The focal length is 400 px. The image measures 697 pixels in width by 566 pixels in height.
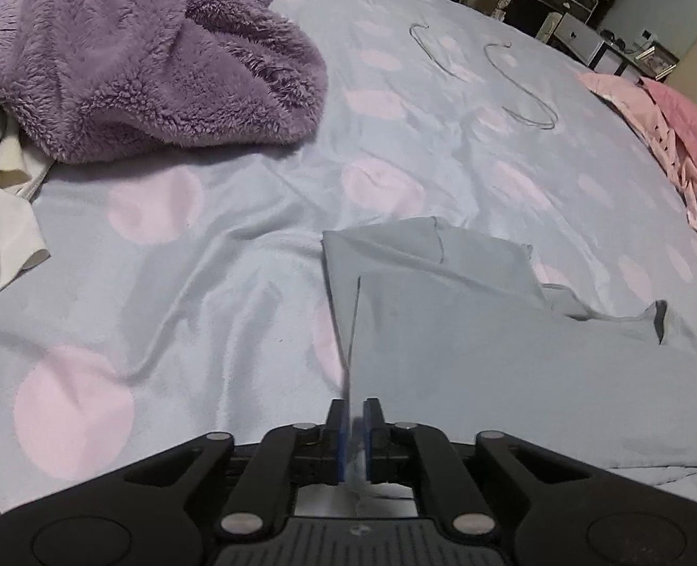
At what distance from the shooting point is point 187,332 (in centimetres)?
19.9

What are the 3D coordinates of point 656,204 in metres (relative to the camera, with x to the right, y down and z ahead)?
(0.560, -0.158, 0.556)

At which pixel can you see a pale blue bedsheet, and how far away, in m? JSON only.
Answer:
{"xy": [230, 256], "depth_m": 0.230}

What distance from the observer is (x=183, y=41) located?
0.246m

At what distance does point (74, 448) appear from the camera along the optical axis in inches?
5.85

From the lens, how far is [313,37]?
0.487 m

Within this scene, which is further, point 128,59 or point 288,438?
point 128,59

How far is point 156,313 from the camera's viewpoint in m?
0.200

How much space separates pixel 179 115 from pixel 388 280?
18.0cm

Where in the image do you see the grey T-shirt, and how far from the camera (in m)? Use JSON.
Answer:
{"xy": [516, 352], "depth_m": 0.237}

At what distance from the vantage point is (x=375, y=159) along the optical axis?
336mm

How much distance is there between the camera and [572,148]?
1.748 feet

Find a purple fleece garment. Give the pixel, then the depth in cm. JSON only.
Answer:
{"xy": [144, 61], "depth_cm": 20.4}

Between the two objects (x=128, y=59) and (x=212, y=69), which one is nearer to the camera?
(x=128, y=59)

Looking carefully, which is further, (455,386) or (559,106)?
(559,106)

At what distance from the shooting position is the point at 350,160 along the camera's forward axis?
0.326 m

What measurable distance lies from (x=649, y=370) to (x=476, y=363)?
0.669 ft

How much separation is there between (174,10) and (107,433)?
0.940 ft

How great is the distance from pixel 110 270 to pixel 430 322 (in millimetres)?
196

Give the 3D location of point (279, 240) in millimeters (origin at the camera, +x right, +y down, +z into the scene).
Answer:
(-44, -27, 249)
